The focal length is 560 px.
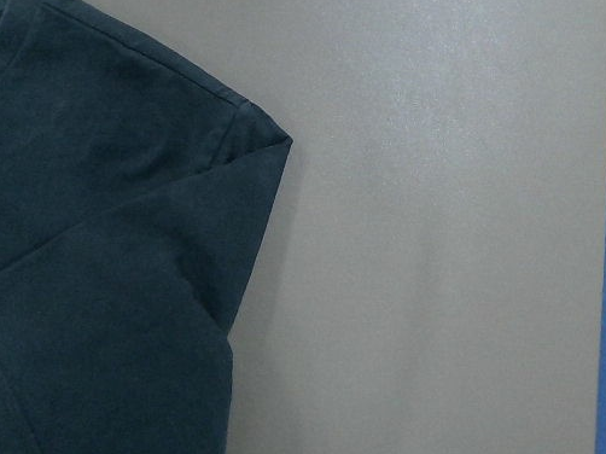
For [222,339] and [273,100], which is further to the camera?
[273,100]

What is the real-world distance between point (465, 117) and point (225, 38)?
145 millimetres

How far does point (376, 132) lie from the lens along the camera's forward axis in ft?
1.022

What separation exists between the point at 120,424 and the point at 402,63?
0.802 ft

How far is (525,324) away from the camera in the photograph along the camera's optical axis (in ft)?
0.974

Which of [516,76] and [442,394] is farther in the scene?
[516,76]

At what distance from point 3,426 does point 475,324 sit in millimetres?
245

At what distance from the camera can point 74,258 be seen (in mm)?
300

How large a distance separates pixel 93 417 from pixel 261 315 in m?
0.096

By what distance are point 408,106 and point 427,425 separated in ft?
0.566

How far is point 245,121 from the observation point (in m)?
0.305

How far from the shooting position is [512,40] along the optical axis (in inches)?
12.53

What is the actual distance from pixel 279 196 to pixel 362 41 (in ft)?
0.338

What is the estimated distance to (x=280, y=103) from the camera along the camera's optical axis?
1.031 feet

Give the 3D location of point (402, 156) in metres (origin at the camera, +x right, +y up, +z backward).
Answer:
(0.056, 0.040, -0.310)

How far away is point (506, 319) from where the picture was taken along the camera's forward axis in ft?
0.976

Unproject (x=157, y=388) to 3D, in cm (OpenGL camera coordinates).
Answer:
(-7.2, -8.0, -28.4)

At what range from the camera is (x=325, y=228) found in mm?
305

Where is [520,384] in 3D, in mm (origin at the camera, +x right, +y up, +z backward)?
(115, -83, -293)

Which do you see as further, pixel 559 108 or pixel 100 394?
pixel 559 108

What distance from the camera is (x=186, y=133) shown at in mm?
308
